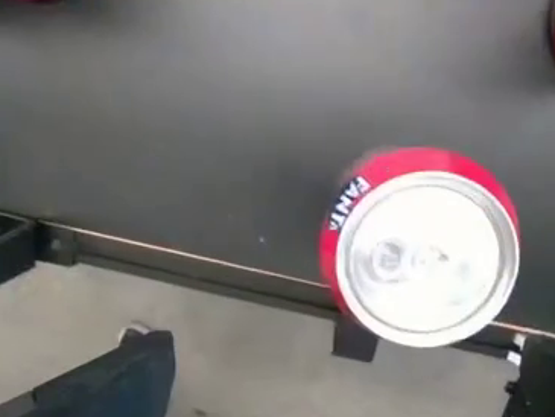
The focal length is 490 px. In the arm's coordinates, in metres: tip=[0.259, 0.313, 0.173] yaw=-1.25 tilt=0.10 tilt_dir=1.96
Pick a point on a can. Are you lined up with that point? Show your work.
Can: pixel (420, 242)
Going straight down, the gripper lands at: (354, 265)
Offset right in the picture: about 0.021 m
Offset up in the picture: about 0.008 m
Picture right, in the arm's axes = (cos(yaw), sin(yaw)) = (cos(-1.25), sin(-1.25)) = (0.315, -0.949)
Picture up, in the arm's axes = (-sin(yaw), cos(yaw)) = (0.949, 0.315)
Move = offset right * picture right + offset up * picture up = 0.021 * (0.315, -0.949) + 0.008 * (0.949, 0.315) = (0.014, -0.017) m
Goal = tip + move = (0.259, 0.313) + (0.014, -0.017) = (0.273, 0.296) m
Length of the move = sqrt(0.014^2 + (-0.017)^2) = 0.022 m
Lined up (within 0.02 m)? 0.022 >= 0.02, so no
